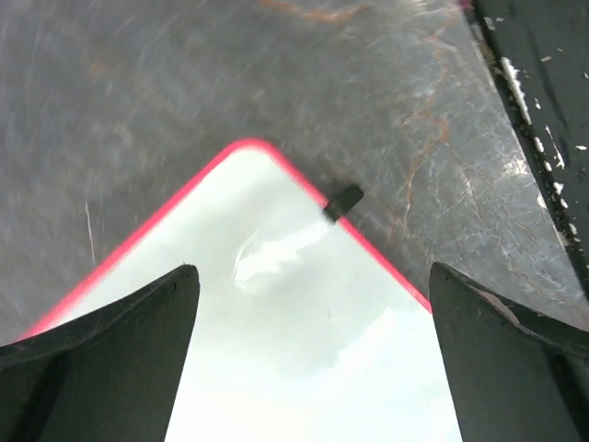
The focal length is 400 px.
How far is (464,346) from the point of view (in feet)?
0.36

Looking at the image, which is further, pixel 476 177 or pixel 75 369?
pixel 476 177

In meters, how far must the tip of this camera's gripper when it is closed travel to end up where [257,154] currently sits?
0.16

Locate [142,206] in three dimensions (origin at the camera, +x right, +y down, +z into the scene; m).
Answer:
(-0.143, -0.013, 0.383)

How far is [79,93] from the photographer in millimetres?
355

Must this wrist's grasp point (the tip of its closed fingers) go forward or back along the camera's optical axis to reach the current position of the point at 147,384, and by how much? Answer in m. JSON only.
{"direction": "back", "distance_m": 0.044}

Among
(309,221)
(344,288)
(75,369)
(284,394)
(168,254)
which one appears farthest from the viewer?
(284,394)

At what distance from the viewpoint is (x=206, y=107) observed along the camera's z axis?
1.058 ft

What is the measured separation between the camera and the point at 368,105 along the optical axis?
28.2cm

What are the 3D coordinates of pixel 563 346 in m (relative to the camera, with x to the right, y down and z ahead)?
(0.050, 0.023, 0.071)

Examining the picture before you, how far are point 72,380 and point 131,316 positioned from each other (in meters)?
0.02

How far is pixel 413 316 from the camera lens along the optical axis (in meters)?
0.31

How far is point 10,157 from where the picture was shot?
41.2cm

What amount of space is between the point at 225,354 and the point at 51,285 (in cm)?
23.5

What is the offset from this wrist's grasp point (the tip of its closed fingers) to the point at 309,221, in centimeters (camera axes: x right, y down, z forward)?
(0.5, -1.9, 14.8)

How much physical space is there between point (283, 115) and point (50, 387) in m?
0.26

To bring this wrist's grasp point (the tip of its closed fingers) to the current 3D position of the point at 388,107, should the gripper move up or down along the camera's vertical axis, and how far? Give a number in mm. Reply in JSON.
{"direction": "up", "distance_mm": 99}

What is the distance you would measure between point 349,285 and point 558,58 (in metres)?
0.21

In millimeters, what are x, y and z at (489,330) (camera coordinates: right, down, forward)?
(47, 26, 93)

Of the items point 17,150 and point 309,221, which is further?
point 17,150

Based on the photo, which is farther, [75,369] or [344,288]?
[344,288]

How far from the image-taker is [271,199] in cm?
28.7

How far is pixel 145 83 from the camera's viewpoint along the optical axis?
0.33m

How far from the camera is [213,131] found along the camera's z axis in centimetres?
32.9

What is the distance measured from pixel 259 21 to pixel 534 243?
10.05 inches

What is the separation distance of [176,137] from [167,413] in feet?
0.87

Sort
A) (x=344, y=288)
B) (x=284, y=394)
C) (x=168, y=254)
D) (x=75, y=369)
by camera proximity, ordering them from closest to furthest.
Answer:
1. (x=75, y=369)
2. (x=168, y=254)
3. (x=344, y=288)
4. (x=284, y=394)
